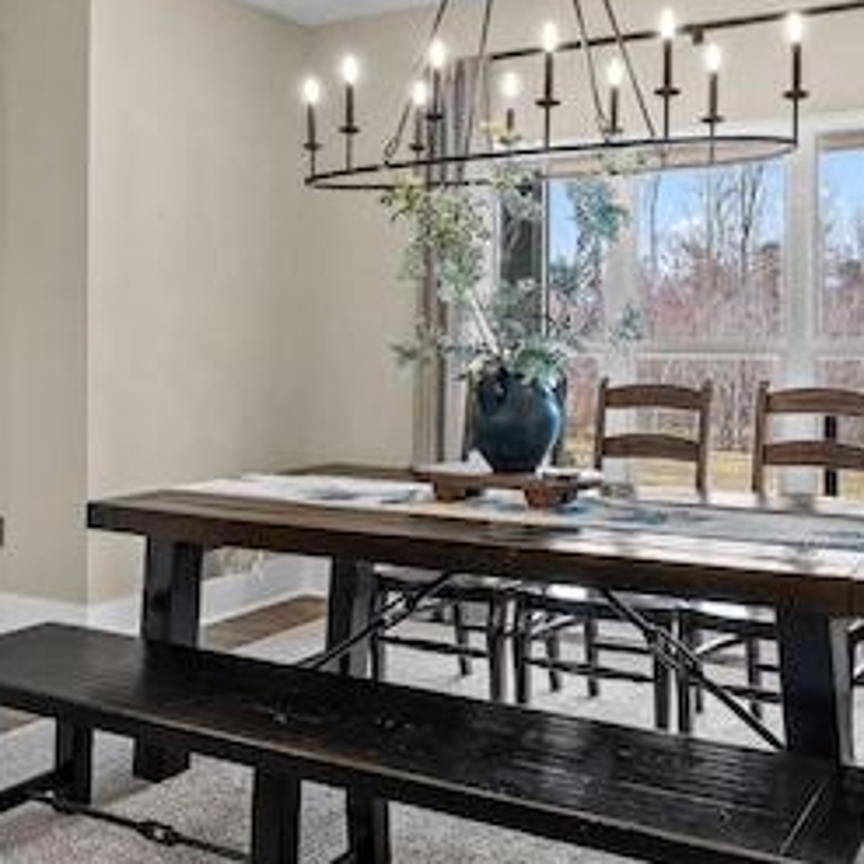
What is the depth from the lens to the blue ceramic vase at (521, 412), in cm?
287.1
